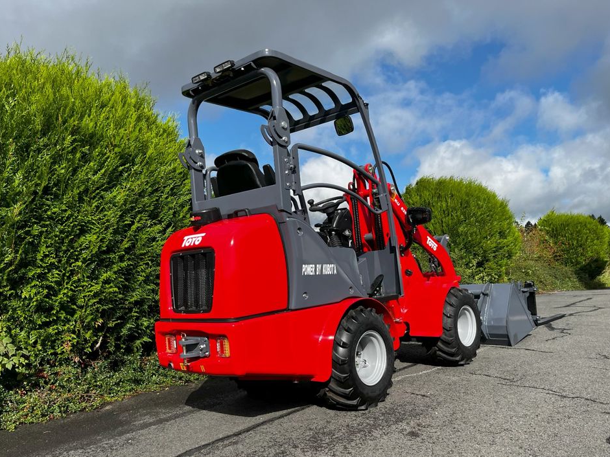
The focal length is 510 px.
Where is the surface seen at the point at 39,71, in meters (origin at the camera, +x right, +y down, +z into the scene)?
(-2.64, -1.57, 5.11)

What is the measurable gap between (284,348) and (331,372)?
479 millimetres

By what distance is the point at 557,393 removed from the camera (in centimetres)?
419

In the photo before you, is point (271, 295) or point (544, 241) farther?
point (544, 241)

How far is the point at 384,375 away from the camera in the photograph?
4.20m

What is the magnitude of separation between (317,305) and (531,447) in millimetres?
1697

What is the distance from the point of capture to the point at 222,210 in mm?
4331

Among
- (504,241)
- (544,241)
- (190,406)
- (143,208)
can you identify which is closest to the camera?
(190,406)

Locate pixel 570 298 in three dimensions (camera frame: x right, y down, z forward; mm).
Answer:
(6127, 1610, 11793)

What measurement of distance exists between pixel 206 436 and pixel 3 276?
2.25m

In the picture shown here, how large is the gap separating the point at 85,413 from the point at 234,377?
4.63ft

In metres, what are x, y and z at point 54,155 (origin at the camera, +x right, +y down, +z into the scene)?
(-2.30, -0.67, 4.70)

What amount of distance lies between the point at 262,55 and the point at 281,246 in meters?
1.47

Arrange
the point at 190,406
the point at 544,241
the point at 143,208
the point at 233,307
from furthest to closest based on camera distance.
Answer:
the point at 544,241 → the point at 143,208 → the point at 190,406 → the point at 233,307

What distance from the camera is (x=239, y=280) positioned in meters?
3.49

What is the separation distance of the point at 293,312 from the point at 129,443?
148 centimetres

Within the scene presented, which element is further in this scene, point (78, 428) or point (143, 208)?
point (143, 208)

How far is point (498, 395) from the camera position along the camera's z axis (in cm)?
422

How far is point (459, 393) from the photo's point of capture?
4.31 m

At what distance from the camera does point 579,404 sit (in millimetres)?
3885

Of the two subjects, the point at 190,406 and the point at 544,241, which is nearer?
the point at 190,406

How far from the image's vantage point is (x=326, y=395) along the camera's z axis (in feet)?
12.9

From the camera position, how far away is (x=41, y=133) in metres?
4.71
